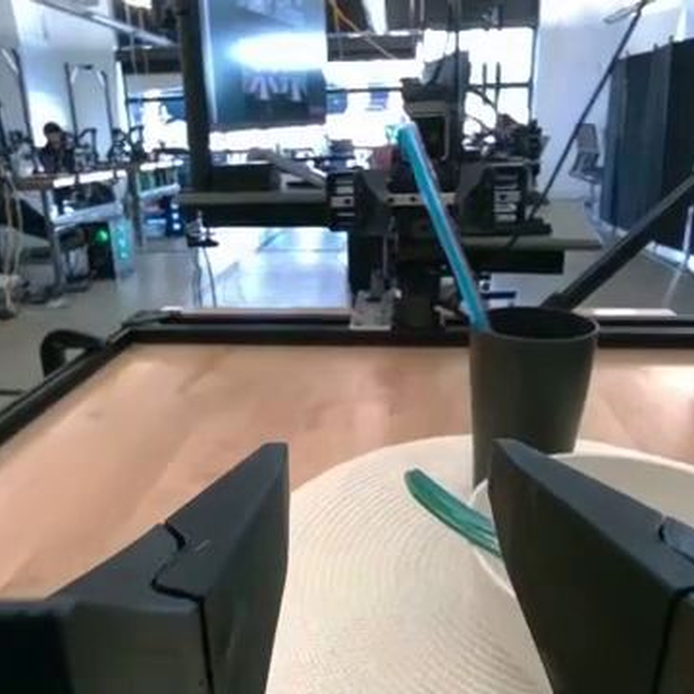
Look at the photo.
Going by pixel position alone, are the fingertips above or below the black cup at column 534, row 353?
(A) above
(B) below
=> (B) below
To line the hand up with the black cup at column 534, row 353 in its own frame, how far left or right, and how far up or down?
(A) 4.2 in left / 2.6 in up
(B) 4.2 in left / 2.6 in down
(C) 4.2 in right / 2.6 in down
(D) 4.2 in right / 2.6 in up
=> (C) 4.2 in right / 2.6 in down
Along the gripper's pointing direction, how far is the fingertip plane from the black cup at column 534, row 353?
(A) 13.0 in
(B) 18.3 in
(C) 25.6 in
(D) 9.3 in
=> (D) 9.3 in
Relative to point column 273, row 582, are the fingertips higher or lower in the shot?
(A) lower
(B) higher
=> (B) higher
